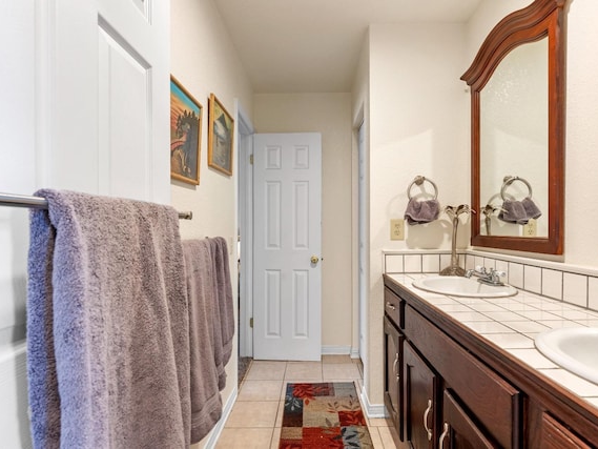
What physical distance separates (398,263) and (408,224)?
0.84 ft

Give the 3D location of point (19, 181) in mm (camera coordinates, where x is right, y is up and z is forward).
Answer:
(-381, 59, 456)

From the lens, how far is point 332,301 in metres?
3.14

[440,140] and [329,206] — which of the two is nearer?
[440,140]

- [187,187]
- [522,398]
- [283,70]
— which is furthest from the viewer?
[283,70]

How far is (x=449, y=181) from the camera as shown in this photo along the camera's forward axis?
2.04 m

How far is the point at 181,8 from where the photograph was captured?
1.39 metres

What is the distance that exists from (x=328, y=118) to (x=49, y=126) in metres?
2.84

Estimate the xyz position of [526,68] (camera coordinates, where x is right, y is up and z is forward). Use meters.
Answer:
(1.07, 0.73, 1.49)

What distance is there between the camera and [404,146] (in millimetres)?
2044

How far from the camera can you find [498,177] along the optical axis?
1697 millimetres

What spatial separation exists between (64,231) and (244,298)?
2.69 metres

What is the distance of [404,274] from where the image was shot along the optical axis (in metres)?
1.99

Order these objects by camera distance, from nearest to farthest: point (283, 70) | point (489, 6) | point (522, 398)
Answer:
point (522, 398), point (489, 6), point (283, 70)

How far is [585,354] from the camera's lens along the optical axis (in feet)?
2.65

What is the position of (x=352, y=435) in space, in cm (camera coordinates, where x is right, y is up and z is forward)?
(32, -124, 190)

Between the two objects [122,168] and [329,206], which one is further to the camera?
[329,206]

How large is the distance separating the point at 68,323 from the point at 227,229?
1775mm

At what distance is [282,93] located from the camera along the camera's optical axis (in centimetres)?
313

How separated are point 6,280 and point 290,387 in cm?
239

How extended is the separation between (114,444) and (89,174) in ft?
1.50

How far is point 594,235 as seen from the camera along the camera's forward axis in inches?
44.2

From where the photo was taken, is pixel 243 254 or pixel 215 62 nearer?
pixel 215 62
